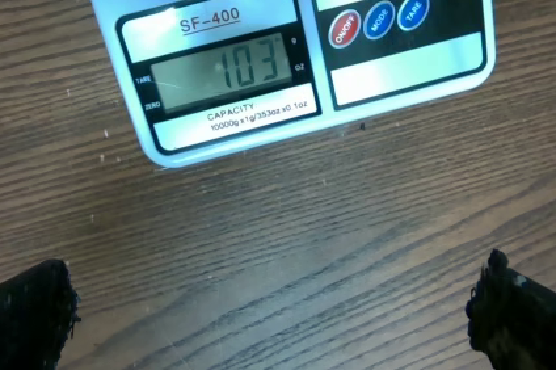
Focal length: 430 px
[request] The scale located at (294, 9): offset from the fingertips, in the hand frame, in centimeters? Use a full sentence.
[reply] Relative to the gripper's fingertips, the scale is positioned 0.5 centimetres right, 4.4 centimetres up and 9.6 centimetres forward.
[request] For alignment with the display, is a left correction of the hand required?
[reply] Yes
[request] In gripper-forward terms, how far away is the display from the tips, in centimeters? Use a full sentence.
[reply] Looking down the gripper's axis, the fingertips are behind the display by 9.0 centimetres.
